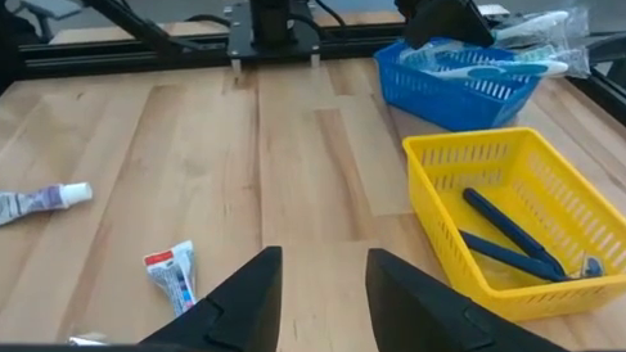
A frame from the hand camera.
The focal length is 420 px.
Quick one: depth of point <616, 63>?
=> 0.533 m
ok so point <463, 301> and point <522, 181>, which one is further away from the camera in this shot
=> point <522, 181>
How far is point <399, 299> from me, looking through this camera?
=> 0.082 m
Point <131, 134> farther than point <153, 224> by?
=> 0.103 m
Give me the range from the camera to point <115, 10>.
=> 0.514 m
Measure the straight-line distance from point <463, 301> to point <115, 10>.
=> 0.566 m
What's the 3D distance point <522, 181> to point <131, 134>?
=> 0.386 m
